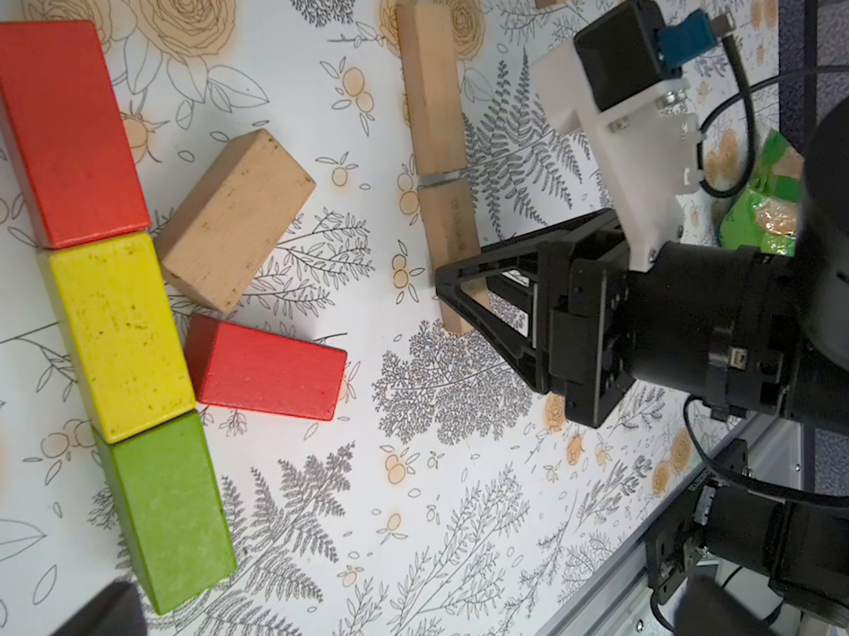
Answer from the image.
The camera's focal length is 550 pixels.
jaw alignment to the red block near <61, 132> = Left: 99 millimeters; up: 55 millimeters
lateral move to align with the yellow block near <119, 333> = Left: 89 millimeters
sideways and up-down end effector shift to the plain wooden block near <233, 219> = Left: 59 millimeters; up: 23 millimeters
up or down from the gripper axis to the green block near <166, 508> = Down
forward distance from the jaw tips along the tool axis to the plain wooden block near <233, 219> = 122 millimeters
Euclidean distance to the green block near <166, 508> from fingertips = 122 millimeters
